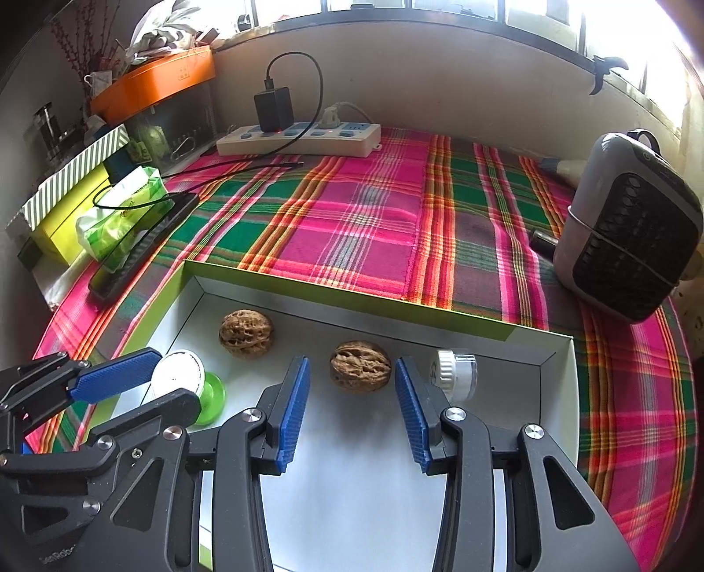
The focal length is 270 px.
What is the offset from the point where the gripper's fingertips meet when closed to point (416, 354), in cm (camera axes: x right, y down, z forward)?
(3.6, -0.3, 1.6)

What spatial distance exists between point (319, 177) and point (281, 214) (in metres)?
0.073

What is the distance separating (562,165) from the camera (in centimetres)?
26.6

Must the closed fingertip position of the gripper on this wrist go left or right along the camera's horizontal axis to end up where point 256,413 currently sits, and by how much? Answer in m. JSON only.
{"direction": "left", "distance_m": 0.031}

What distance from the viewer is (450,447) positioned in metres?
0.068

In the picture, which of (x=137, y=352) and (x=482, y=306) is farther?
(x=482, y=306)

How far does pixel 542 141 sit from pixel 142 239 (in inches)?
22.89

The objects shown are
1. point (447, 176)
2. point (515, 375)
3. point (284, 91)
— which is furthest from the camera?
point (284, 91)

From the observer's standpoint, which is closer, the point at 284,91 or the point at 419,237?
the point at 419,237

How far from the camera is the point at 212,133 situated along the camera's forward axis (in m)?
0.441

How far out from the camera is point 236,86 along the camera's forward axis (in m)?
0.376

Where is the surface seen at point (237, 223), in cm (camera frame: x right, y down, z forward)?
(-10.6, -6.8, 23.5)

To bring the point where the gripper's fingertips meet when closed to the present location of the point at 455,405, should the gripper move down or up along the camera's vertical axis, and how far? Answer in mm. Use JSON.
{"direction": "down", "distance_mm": 20}

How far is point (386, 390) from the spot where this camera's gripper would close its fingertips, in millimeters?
23

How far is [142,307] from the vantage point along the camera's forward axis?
0.182m

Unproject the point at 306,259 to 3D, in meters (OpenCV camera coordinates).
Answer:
(-0.032, -0.026, 0.198)

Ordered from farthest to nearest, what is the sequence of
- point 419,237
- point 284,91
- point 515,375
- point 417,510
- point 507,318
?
1. point 284,91
2. point 419,237
3. point 507,318
4. point 515,375
5. point 417,510

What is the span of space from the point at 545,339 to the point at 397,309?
3.20 inches

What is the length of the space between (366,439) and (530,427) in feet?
0.261

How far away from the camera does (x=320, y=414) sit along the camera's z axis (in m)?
0.129

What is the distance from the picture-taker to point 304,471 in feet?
0.365

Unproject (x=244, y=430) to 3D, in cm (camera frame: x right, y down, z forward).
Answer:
(-3.2, 4.1, 7.0)

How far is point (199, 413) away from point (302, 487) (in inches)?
2.38

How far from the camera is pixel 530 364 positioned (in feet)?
0.436

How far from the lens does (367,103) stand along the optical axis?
0.365 meters

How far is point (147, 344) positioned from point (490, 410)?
0.206m

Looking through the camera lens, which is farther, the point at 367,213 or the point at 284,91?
the point at 284,91
